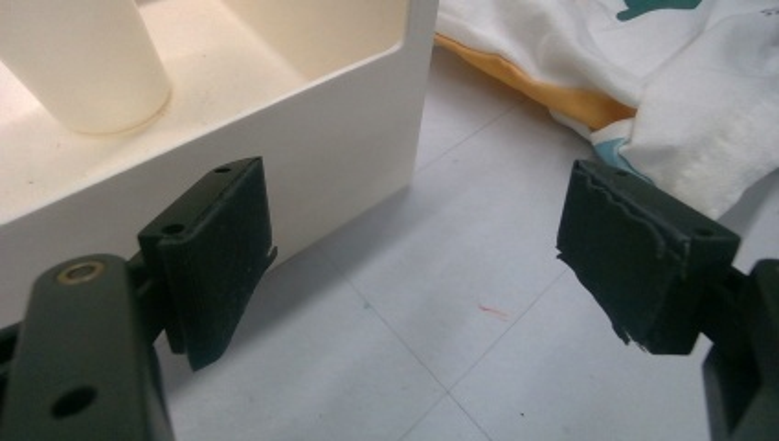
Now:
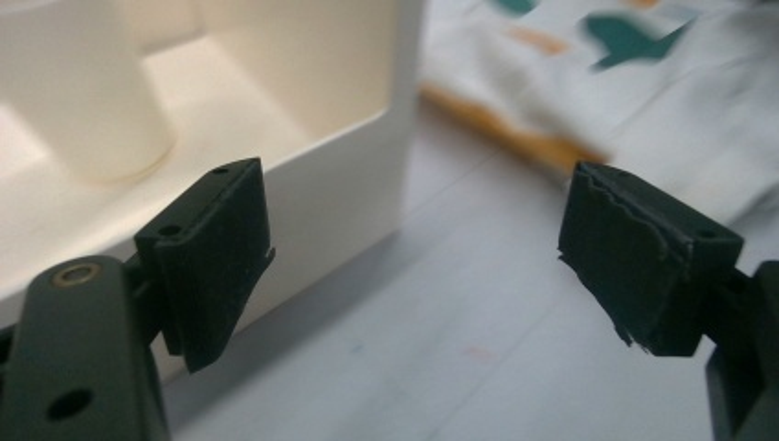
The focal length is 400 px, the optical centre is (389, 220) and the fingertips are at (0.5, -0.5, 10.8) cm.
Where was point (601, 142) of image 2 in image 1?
[629, 90]
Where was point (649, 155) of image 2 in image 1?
[678, 105]
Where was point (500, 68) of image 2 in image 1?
[520, 14]
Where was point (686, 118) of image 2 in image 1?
[718, 67]
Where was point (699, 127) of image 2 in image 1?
[732, 77]
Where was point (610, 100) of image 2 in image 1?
[639, 47]
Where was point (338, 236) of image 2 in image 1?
[343, 198]
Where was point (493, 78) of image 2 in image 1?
[512, 24]
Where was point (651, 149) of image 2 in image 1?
[680, 99]
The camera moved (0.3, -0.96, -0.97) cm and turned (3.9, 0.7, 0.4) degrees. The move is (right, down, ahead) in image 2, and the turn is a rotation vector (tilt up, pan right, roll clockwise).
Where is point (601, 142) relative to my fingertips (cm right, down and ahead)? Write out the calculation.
In image 1: (629, 90)
Lens distortion: small, but the point shifts too little to triangulate reliably
Estimated depth ≈ 21.2 cm
Right of the camera = (x − centre x) × depth / focal length = (601 − 389) × 21.2 / 400 = 11.2 cm
Down from the camera = (y − centre y) × depth / focal length = (142 − 220) × 21.2 / 400 = -4.1 cm
From the fingertips = (right, down, depth) − fingertips = (11.2, -4.1, 21.2) − (0.5, -0.5, 10.8) = (10.7, -3.6, 10.4) cm
Between the fingers? no
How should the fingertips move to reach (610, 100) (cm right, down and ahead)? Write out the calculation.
In image 1: (639, 47)
Lens distortion: small
Without the rotation = (639, 47) rotated by (-3.9, -0.7, -0.4) degrees = (625, 78)
Parallax in y = 78 − 100 = -22 px
Pixels from centre = 78 − 220 = -142 px
Depth = (focal length × move down − pixels from centre × move ahead) / parallax = (400 × (-0.96) − (-142) × (-0.97)) / (-22) = (-384 − 137.74) / (-22) = -521.74 / (-22) = 23.7 cm
Right of the camera = (x − centre x) × depth / focal length = (610 − 389) × 23.7 / 400 = 13.1 cm
Down from the camera = (y − centre y) × depth / focal length = (100 − 220) × 23.7 / 400 = -7.1 cm
From the fingertips = (right, down, depth) − fingertips = (13.1, -7.1, 23.7) − (0.5, -0.5, 10.8) = (12.6, -6.6, 12.9) cm
Between the fingers? no
